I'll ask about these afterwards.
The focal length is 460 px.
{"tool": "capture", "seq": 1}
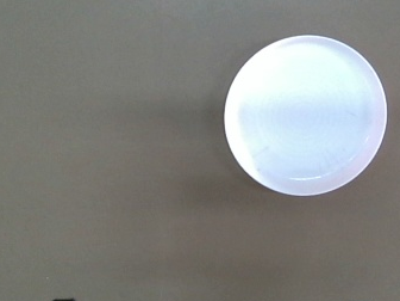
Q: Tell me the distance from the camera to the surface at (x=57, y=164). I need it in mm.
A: 577 millimetres
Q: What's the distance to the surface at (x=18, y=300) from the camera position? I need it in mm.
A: 632 millimetres
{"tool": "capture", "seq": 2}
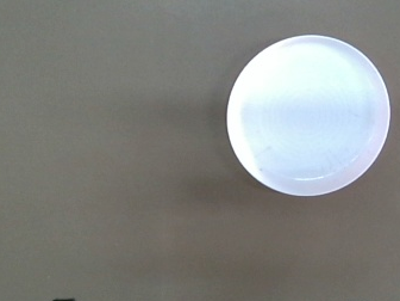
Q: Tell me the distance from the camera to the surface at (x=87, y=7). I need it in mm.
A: 523 millimetres
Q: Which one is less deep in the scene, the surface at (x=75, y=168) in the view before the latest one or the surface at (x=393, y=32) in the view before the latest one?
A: The surface at (x=393, y=32) in the view before the latest one
